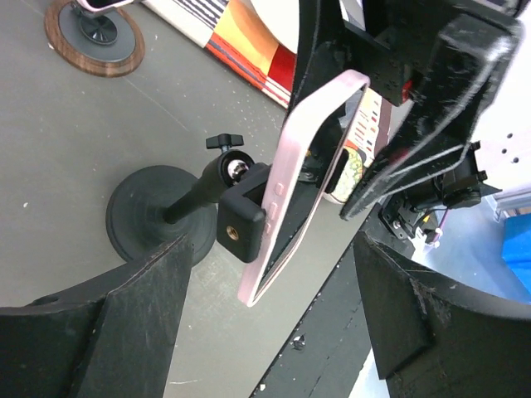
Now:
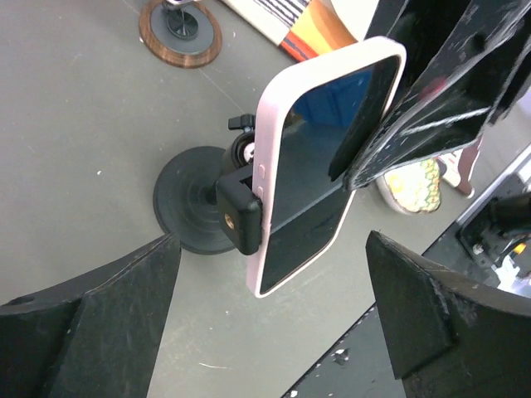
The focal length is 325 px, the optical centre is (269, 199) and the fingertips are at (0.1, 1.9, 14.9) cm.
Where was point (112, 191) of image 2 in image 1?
[45, 224]
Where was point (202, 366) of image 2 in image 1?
[172, 385]
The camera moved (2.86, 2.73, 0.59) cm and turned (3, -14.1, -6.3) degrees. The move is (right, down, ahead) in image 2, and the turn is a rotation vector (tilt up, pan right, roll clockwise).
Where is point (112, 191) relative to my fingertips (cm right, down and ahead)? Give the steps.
In image 1: (45, 224)
Lens distortion: small
Corrected for the turn = (45, 224) rotated by (-3, 14.1, 6.3) degrees = (145, 219)
Disparity in x = 145 - 112 = 33 px
Pixels from centre = 145 - 269 = -124 px
Depth = (focal length × move right - pixels from centre × move ahead) / disparity = (325 × 2.86 - (-124) × 0.59) / 33 = (929.5 - (-73.16)) / 33 = 1002.66 / 33 = 30.4 cm
Right of the camera ≈ -14.8 cm
Down from the camera ≈ -0.7 cm
From the fingertips = (right, down, depth) - fingertips = (-14.8, -0.7, 30.4) - (0.1, 1.9, 14.9) = (-14.9, -2.6, 15.5) cm
If I closed now, would that point be between the fingertips? no
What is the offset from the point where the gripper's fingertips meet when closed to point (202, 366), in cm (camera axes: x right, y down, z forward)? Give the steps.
In image 1: (172, 385)
Lens distortion: small
Corrected for the turn = (172, 385) rotated by (-3, 14.1, 6.3) degrees = (233, 391)
Disparity in x = 233 - 202 = 31 px
Pixels from centre = 233 - 269 = -36 px
Depth = (focal length × move right - pixels from centre × move ahead) / disparity = (325 × 2.86 - (-36) × 0.59) / 31 = (929.5 - (-21.24)) / 31 = 950.74 / 31 = 30.7 cm
Right of the camera ≈ -6.5 cm
Down from the camera ≈ 16.0 cm
From the fingertips = (right, down, depth) - fingertips = (-6.5, 16.0, 30.7) - (0.1, 1.9, 14.9) = (-6.6, 14.1, 15.8) cm
If I closed now, would that point be between the fingertips? no
